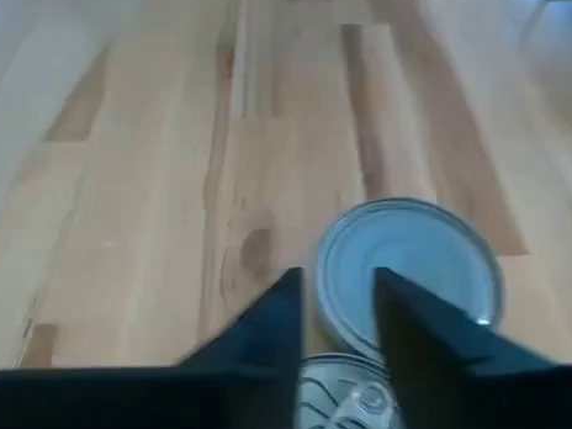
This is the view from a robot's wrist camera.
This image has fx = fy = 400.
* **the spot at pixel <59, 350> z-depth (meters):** 0.21
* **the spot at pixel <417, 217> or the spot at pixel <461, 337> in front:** spot at pixel <461, 337>
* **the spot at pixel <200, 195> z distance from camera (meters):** 0.26
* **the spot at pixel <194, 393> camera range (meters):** 0.04
